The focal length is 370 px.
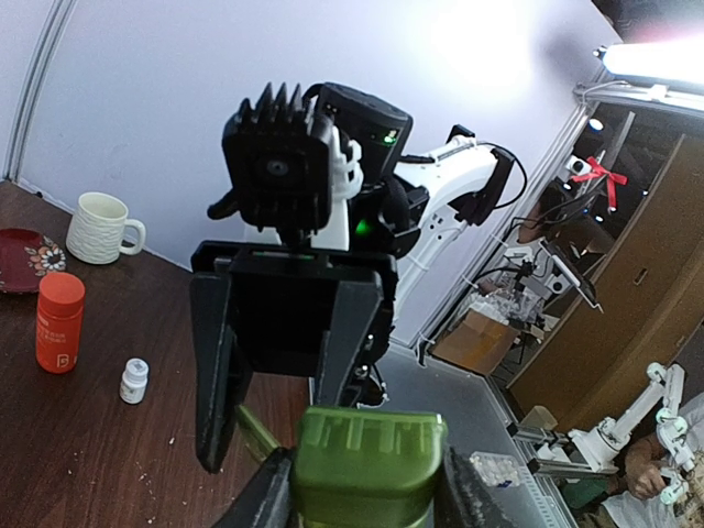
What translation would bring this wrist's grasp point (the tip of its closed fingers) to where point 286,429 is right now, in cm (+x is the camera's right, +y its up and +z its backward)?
(-10.3, -15.5, -36.9)

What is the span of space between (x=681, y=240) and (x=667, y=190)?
50.9cm

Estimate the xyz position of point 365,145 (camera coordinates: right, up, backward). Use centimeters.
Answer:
(0.2, 7.6, -21.0)

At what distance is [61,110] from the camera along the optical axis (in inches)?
20.28

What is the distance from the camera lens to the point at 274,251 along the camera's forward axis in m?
0.18

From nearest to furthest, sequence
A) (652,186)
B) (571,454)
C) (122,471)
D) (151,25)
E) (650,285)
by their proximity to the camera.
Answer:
(122,471)
(151,25)
(571,454)
(650,285)
(652,186)

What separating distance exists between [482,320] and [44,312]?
0.85m

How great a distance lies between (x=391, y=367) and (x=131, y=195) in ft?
2.07

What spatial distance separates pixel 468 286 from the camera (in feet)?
2.66

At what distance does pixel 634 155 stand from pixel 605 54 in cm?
319.2

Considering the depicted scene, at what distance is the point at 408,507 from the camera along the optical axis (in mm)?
78

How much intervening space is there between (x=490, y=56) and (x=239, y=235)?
1.984 ft

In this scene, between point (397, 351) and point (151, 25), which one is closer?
point (151, 25)

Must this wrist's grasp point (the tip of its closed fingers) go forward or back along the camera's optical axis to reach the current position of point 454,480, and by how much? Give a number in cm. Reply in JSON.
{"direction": "back", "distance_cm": 1.9}

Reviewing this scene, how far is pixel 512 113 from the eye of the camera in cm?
66.4

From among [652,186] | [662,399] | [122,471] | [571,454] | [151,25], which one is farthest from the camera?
[652,186]

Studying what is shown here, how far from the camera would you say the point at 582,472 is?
716mm

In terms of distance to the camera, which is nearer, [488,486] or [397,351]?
[488,486]

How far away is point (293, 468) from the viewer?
80 millimetres

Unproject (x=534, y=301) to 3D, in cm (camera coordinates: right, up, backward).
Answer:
(43.6, -6.8, -87.1)

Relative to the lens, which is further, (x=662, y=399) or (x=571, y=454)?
(x=571, y=454)

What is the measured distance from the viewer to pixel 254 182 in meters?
0.12

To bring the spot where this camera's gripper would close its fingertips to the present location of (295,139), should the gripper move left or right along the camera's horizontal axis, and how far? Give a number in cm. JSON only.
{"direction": "left", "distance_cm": 2.2}

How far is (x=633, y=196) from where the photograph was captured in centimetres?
265.1

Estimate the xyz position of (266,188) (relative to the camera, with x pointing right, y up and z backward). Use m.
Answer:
(-0.034, 0.031, -0.129)

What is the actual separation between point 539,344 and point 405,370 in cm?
279.6

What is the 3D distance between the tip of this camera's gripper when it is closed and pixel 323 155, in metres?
0.10
